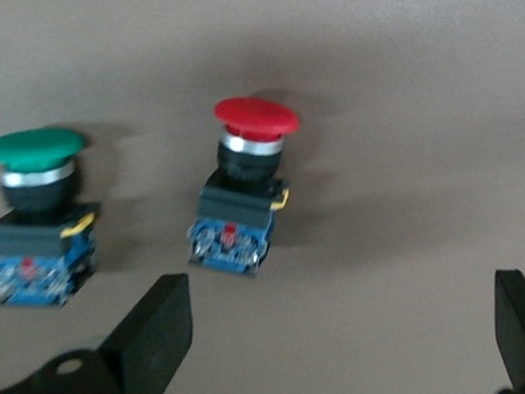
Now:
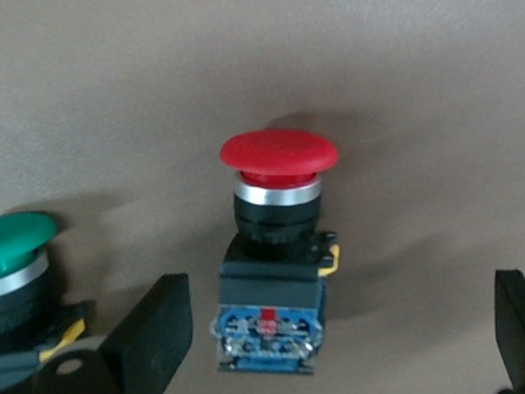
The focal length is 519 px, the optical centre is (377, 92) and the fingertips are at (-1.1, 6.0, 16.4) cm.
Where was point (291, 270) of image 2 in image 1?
[252, 201]
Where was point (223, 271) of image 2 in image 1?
[203, 194]
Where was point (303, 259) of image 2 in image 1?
[262, 195]
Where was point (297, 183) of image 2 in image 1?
[266, 139]
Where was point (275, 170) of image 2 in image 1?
[252, 128]
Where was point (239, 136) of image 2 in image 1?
[229, 99]
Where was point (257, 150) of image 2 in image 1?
[241, 111]
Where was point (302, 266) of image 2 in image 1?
[260, 199]
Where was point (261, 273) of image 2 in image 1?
[230, 199]
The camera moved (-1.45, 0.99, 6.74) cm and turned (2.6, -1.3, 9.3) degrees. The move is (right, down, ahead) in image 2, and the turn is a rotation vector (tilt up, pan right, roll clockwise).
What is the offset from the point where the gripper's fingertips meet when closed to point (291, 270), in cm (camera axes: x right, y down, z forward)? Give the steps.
Same point in image 1: (252, 201)
Lens distortion: small
Without the rotation = (252, 201) rotated by (-2.6, 1.3, -9.3) degrees = (284, 243)
Disparity in y = 243 - 270 = -27 px
Pixels from centre = 243 - 92 = 151 px
Depth = (focal length * move down - pixels from centre * move ahead) / disparity = (519 * 0.99 - 151 * 6.74) / (-27) = (513.81 - 1017.74) / (-27) = -503.93 / (-27) = 18.7 cm
Right of the camera = (x - centre x) * depth / focal length = (291 - 377) * 18.7 / 519 = -3.1 cm
Down from the camera = (y - centre y) * depth / focal length = (270 - 92) * 18.7 / 519 = 6.4 cm
From the fingertips = (right, down, depth) - fingertips = (-3.1, 6.4, 18.7) - (-1.1, 6.0, 16.4) = (-2.0, 0.4, 2.3) cm
If I closed now, would that point be between the fingertips? no
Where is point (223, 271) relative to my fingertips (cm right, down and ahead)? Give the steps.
Same point in image 1: (203, 194)
Lens distortion: small
Without the rotation = (203, 194) rotated by (-2.6, 1.3, -9.3) degrees = (235, 244)
Disparity in y = 244 - 271 = -27 px
Pixels from centre = 244 - 92 = 152 px
Depth = (focal length * move down - pixels from centre * move ahead) / disparity = (519 * 0.99 - 152 * 6.74) / (-27) = (513.81 - 1024.48) / (-27) = -510.67 / (-27) = 18.9 cm
Right of the camera = (x - centre x) * depth / focal length = (223 - 377) * 18.9 / 519 = -5.6 cm
Down from the camera = (y - centre y) * depth / focal length = (271 - 92) * 18.9 / 519 = 6.5 cm
From the fingertips = (right, down, depth) - fingertips = (-5.6, 6.5, 18.9) - (-1.1, 6.0, 16.4) = (-4.5, 0.5, 2.5) cm
If I closed now, would that point be between the fingertips? no
